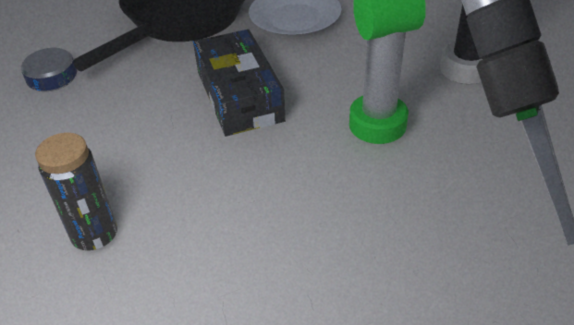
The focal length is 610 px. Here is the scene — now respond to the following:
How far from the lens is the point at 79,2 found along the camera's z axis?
1.212 metres

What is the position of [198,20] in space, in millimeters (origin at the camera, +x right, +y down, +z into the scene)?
(-165, -262, 1136)

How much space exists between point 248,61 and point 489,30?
0.487 m

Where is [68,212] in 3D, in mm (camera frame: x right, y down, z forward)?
(-253, 58, 698)

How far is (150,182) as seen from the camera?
83.8cm

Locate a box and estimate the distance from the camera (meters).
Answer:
[239, 82], 0.893 meters

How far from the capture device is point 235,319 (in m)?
0.675

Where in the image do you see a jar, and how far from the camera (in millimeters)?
(77, 190), 677 millimeters

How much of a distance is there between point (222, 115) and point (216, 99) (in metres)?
0.028

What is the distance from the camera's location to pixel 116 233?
76.3 centimetres

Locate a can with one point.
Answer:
[48,69]

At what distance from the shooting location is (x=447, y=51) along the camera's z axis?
3.214ft

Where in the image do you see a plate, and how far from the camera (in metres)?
[295,10], 1.149 metres

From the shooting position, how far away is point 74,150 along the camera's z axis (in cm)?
66.5

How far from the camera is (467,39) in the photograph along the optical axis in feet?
3.073

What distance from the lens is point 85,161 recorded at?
675 millimetres
